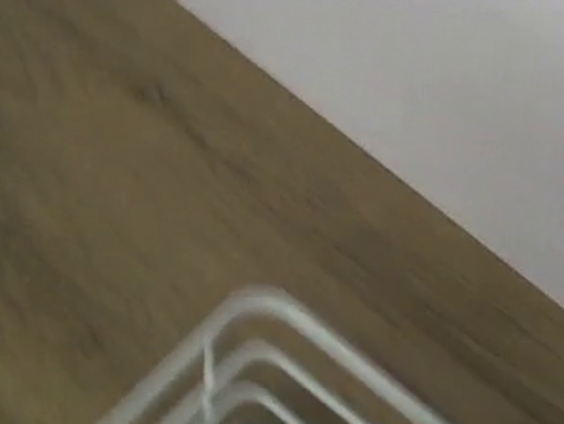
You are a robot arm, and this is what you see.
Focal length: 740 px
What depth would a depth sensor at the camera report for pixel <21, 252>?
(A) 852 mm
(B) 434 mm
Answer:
(B) 434 mm
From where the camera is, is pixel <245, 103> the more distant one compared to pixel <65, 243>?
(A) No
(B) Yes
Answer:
(B) Yes
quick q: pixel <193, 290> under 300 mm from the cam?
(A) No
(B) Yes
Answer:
(A) No
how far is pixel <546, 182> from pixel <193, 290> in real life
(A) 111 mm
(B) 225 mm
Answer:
(B) 225 mm
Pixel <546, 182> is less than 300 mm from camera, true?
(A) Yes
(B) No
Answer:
(B) No
